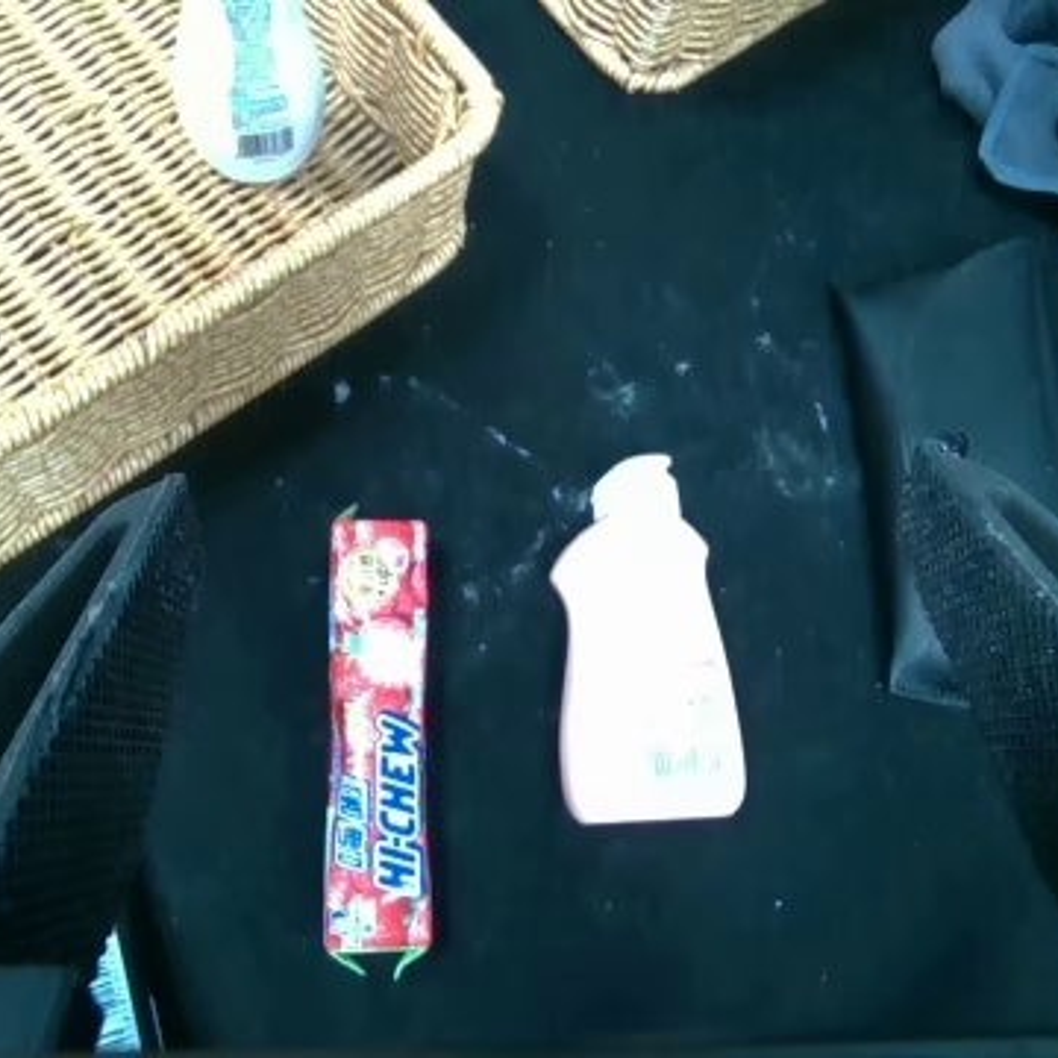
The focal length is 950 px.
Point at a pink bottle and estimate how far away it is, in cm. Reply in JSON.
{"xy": [650, 715], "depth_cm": 27.9}
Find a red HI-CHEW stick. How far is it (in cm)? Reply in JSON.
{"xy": [377, 891], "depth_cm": 26.4}
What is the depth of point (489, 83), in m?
0.294
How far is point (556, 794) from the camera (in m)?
0.297
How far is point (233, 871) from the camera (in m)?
0.276
